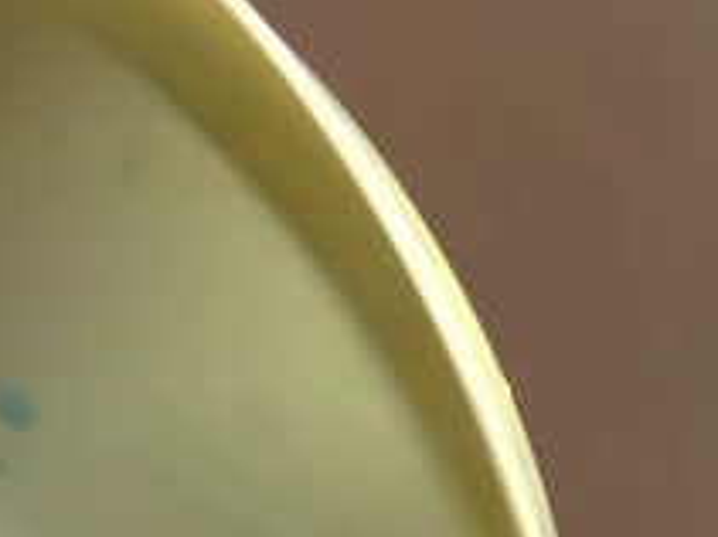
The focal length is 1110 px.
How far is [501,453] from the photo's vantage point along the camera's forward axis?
10.4cm

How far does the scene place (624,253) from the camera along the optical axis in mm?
494

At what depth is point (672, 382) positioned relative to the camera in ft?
1.597

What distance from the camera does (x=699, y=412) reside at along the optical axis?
480 millimetres

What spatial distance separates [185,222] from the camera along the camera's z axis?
122 mm

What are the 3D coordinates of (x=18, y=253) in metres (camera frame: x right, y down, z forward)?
(-0.037, -0.001, 0.134)

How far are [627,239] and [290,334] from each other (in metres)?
0.396

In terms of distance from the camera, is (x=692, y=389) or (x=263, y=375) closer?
(x=263, y=375)

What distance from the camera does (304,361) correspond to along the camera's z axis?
0.383 feet

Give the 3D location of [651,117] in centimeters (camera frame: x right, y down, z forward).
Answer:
(12.9, -6.7, 47.7)

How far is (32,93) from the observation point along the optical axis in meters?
0.129

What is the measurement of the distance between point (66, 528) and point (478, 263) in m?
0.416

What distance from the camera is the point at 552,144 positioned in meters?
0.508

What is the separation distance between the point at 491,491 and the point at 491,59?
43.7 cm

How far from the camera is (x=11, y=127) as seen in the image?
0.132 m

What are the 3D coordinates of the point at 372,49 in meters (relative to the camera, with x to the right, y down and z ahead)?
(0.010, -0.108, 0.562)

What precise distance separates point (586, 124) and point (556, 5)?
0.055 metres

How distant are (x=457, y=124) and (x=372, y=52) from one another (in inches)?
2.36

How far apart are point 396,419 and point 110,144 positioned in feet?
0.141

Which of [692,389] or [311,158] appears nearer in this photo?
[311,158]

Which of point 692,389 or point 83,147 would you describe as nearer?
point 83,147
